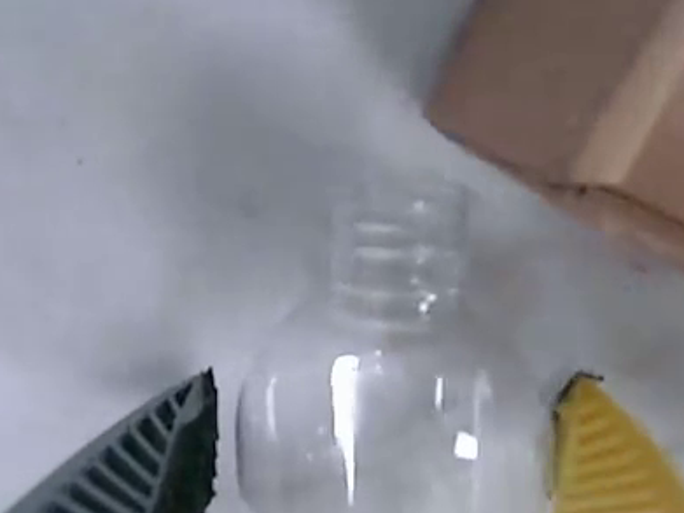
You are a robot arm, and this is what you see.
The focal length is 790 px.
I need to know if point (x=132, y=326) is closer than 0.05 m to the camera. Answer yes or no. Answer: No.
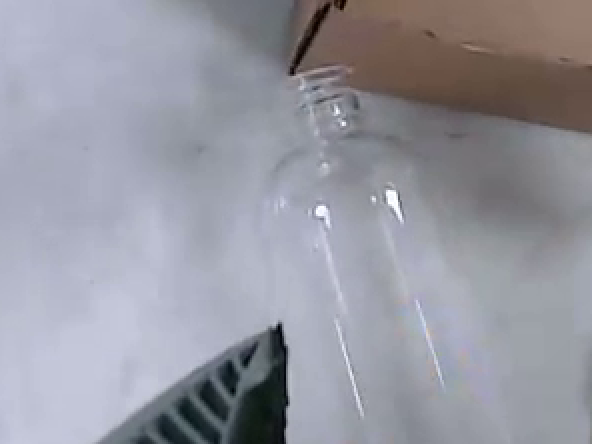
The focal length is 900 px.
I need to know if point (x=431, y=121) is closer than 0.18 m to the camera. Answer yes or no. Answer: No.
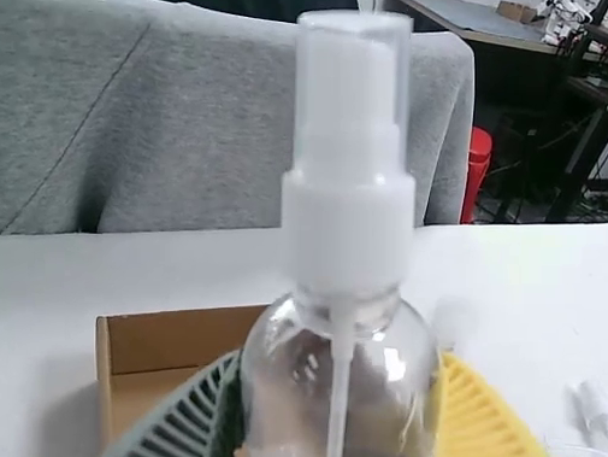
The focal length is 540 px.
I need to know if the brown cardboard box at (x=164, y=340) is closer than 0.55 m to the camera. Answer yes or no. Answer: Yes.
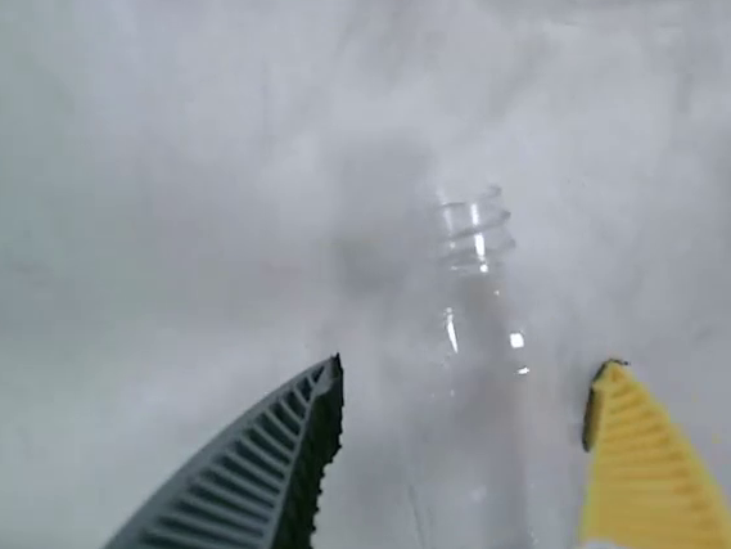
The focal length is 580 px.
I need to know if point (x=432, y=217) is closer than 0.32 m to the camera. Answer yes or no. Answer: Yes.
